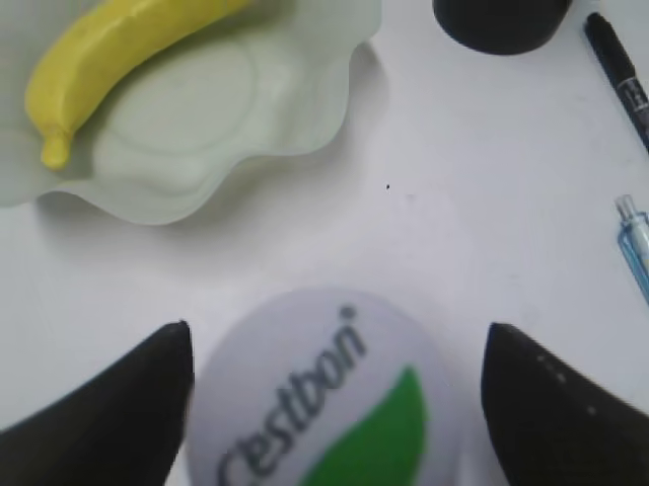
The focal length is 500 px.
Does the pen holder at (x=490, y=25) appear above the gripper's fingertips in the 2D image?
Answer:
Yes
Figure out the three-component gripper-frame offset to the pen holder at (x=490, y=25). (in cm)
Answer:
Right by 8.6 cm / up by 7.8 cm / forward by 19.5 cm
